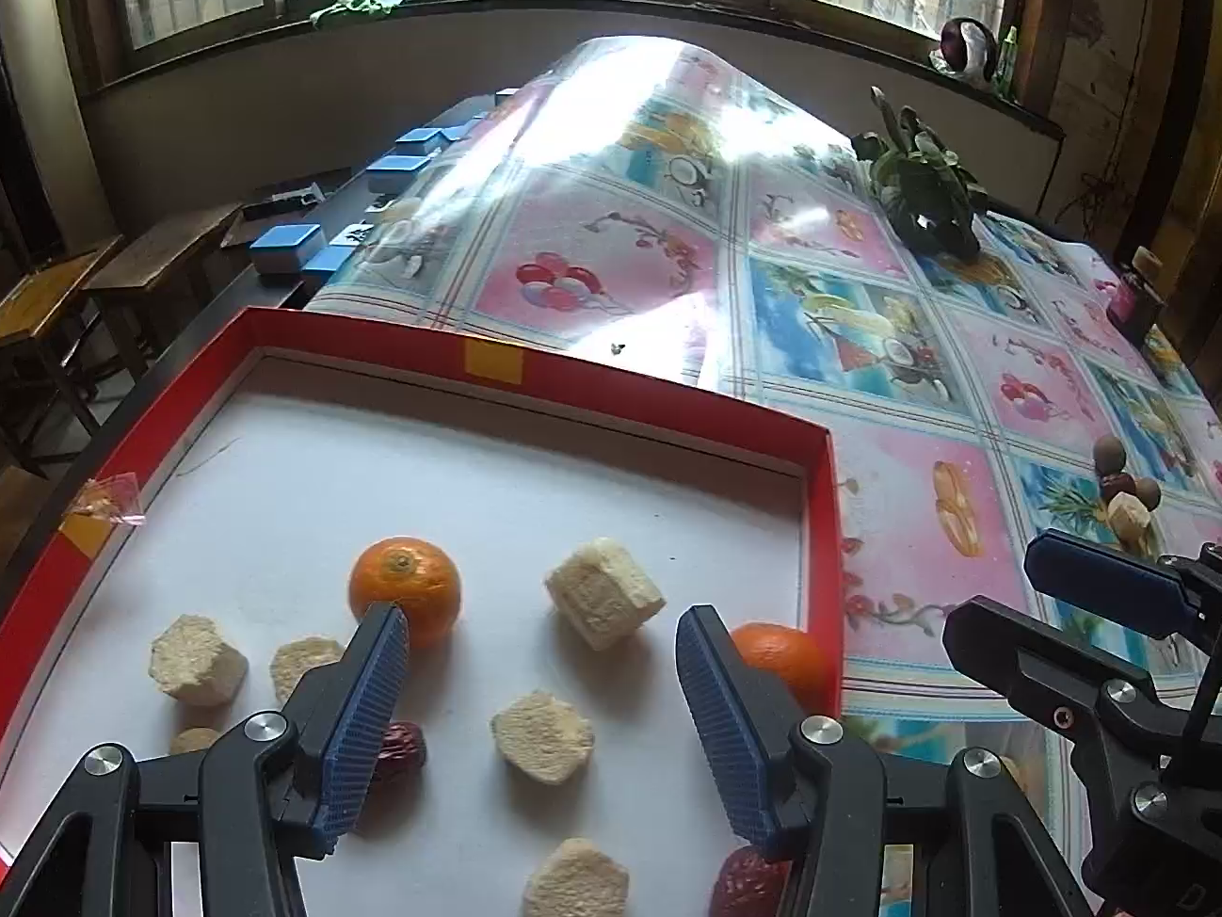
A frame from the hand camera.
gripper opening for the chunk at (596, 588)	2.5 centimetres
camera range to the orange fruit at (408, 571)	15.4 centimetres
nearer to lens (the chunk at (596, 588) / the red date at (747, 891))	the red date
